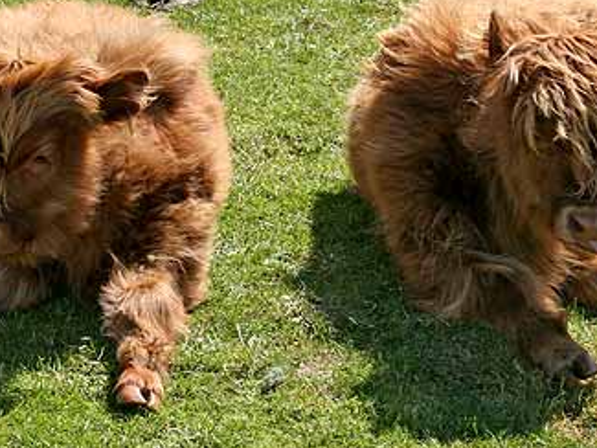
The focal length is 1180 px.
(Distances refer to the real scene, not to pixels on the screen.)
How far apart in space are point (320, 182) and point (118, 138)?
203 cm

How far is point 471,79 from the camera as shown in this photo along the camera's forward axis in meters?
6.39

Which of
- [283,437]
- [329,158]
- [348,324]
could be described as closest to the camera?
[283,437]

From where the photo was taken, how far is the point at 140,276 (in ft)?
20.1

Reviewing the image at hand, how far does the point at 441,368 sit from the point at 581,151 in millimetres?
1242

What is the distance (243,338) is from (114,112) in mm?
1330

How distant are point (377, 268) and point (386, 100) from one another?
0.97 meters

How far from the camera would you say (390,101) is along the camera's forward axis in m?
6.82

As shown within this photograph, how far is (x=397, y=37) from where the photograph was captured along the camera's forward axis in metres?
6.98

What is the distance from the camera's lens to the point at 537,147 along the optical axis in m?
5.64

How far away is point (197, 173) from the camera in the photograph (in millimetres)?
6658

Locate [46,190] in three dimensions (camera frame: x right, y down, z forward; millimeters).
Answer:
(-1233, -167, 5742)

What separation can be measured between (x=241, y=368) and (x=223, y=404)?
355 mm

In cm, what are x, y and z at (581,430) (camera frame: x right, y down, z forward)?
(127, 93, 543)

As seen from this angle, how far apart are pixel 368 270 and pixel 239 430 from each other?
69.5 inches

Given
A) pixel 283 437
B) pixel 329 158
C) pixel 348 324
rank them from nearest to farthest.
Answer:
pixel 283 437 < pixel 348 324 < pixel 329 158

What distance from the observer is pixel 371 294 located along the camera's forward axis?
655 centimetres

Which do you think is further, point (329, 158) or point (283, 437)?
point (329, 158)

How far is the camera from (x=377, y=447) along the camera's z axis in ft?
17.2

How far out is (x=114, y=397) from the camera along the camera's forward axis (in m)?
5.47

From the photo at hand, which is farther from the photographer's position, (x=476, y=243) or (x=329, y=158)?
(x=329, y=158)

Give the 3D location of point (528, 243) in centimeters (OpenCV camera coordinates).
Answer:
(119, 10, 628)
